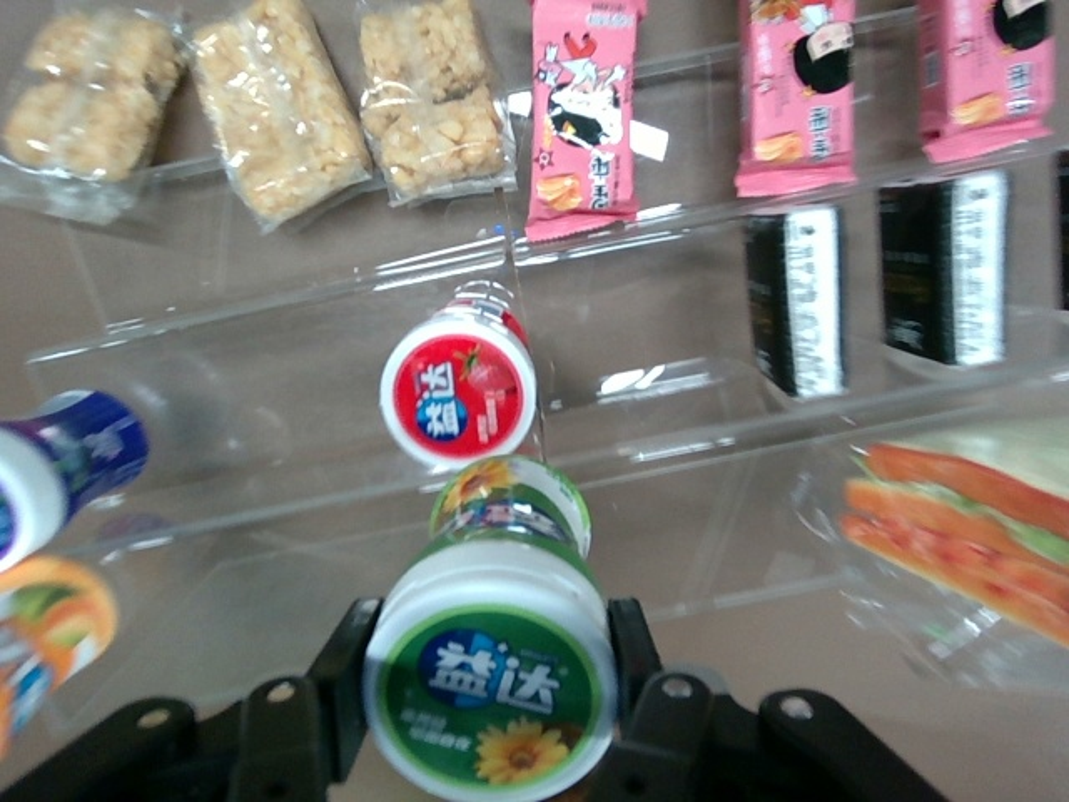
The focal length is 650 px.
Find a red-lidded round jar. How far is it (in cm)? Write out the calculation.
Pixel: (456, 388)
Edges: (380, 409), (529, 359)
Span in the image = √((529 - 380)² + (409 - 359)²) = 157 px
Real span ≈ 5.5 cm
Distance from the camera = focal length · real span / span in the image = 650 · 5.5 / 157 = 22.8 cm
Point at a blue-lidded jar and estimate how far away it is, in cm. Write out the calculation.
Pixel: (64, 463)
Edges: (14, 421), (79, 509)
Span in the image = √((79 - 14)² + (509 - 421)²) = 109 px
Real span ≈ 4.1 cm
Distance from the camera = focal length · real span / span in the image = 650 · 4.1 / 109 = 24.4 cm
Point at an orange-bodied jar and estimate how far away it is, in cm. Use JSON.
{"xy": [54, 617], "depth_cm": 23.3}
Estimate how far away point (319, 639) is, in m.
0.421
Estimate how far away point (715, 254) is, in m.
0.380
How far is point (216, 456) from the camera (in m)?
0.398
